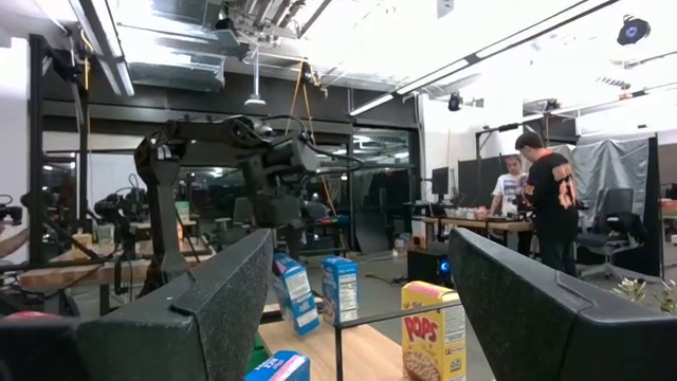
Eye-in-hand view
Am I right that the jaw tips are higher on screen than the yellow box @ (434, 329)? Yes.
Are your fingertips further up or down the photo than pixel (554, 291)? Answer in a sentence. In the photo, the fingertips appear further up.
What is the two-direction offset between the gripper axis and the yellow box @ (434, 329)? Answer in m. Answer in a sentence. The in-plane displacement from the gripper axis to the yellow box @ (434, 329) amounts to 0.111 m to the right and 0.262 m down.
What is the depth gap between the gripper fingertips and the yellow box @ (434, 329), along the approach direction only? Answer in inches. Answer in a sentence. Measured along the approach axis, the fingertips are short of the yellow box @ (434, 329) by 9.7 in.
